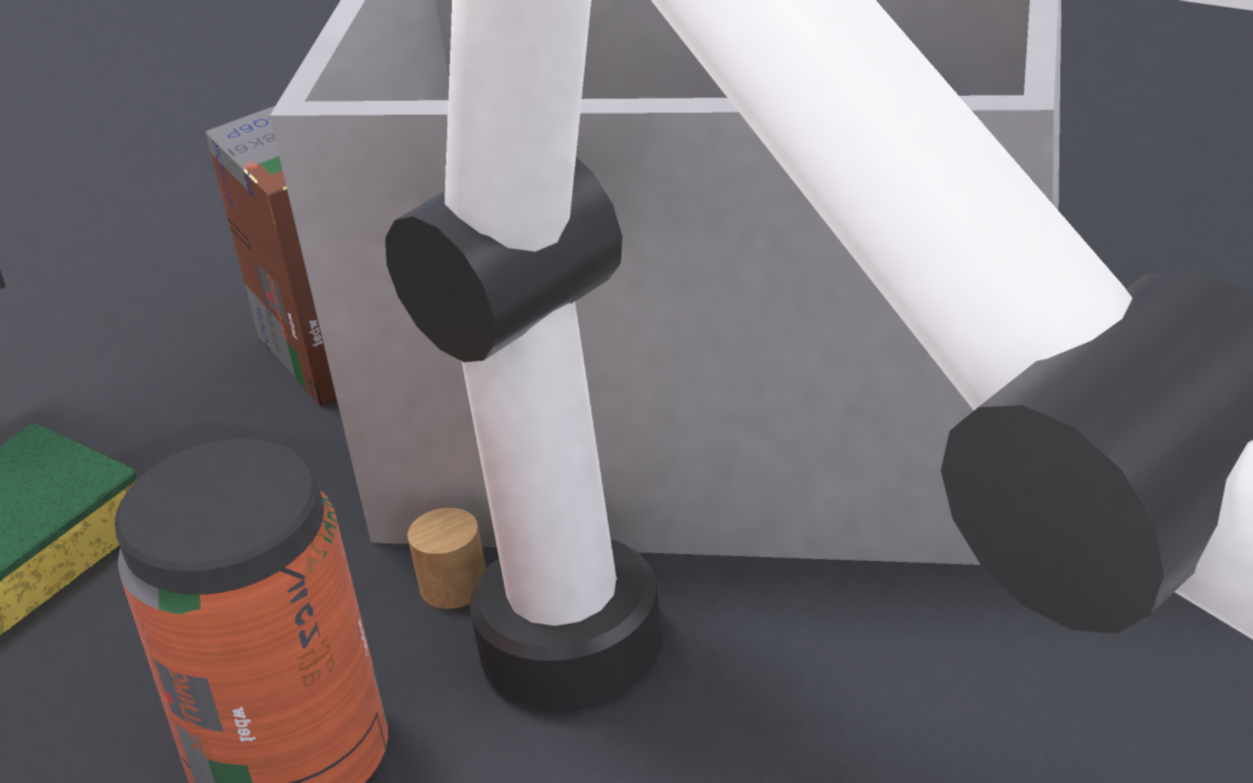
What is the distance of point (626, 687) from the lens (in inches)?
33.76

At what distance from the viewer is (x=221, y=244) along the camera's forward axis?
3.875 ft

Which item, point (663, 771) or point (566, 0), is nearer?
point (566, 0)

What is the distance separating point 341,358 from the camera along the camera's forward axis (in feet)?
2.939

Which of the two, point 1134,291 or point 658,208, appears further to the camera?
point 658,208

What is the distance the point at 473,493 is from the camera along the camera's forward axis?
0.929m

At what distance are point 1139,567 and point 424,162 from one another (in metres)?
0.442

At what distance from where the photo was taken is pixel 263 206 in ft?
3.243

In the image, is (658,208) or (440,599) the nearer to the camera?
(658,208)

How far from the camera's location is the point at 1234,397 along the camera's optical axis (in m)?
0.459

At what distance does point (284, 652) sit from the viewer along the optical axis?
0.772 metres

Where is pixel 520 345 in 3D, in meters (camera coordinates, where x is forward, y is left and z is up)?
(0.767, 0.038, 0.017)

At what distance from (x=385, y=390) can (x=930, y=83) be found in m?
0.432

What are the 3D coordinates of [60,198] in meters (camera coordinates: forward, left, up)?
(1.243, 0.332, 0.113)

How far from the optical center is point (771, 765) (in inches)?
32.37

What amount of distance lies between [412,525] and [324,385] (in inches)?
5.94

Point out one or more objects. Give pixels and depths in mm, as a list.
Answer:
- cylinder (446, 556): 899 mm

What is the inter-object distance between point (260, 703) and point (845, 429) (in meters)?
0.261
